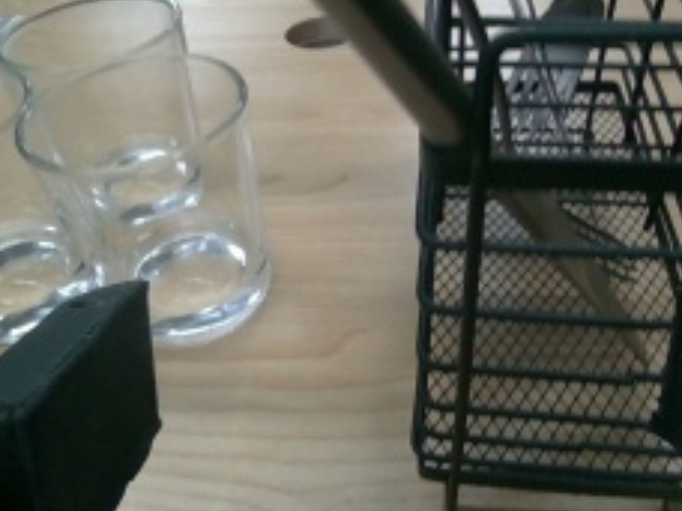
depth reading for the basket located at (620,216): 10.6 inches
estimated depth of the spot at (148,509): 7.8 inches
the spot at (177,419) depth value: 8.7 inches
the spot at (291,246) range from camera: 11.1 inches
